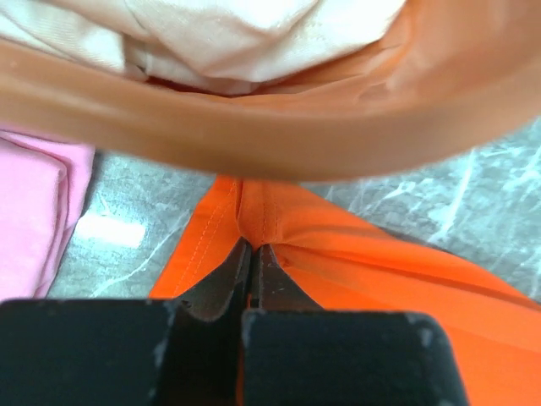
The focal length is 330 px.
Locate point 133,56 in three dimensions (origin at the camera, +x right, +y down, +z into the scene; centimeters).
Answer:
(-3.9, -4.3, 9.4)

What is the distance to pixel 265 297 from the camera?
3.21 inches

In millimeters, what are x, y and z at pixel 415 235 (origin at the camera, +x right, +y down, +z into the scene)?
(112, 23, 254)

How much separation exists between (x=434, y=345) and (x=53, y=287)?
0.746 feet

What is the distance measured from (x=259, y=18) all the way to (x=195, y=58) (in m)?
0.02

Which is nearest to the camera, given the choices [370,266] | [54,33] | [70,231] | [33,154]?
[54,33]

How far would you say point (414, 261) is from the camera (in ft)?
0.72

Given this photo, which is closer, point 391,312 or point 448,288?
point 391,312

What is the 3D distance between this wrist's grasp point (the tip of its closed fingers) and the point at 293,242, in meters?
0.04

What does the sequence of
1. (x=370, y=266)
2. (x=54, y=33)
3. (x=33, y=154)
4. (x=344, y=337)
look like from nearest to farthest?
(x=344, y=337)
(x=54, y=33)
(x=33, y=154)
(x=370, y=266)

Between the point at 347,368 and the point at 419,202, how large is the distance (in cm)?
24.2

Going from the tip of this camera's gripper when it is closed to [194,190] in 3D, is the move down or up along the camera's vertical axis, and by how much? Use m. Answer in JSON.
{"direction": "up", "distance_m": 0.027}

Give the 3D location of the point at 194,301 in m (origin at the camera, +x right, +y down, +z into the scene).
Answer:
(-0.017, 0.023, 0.077)

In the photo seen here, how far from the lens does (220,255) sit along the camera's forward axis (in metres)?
0.19

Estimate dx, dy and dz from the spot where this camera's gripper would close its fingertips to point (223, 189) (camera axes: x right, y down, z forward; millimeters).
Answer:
(-22, -28, 55)

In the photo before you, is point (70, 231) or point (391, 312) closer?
point (391, 312)

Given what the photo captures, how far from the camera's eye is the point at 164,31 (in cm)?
8.1

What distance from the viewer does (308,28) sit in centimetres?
9.5

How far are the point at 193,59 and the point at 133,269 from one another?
15.7 cm

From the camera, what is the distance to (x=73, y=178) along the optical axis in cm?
17.2

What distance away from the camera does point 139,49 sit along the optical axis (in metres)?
0.09

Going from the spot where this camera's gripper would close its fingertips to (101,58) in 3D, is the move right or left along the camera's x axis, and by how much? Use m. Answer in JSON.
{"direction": "left", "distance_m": 0.038}

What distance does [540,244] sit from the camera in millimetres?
287

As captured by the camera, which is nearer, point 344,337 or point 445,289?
point 344,337

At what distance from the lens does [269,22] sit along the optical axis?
0.09m
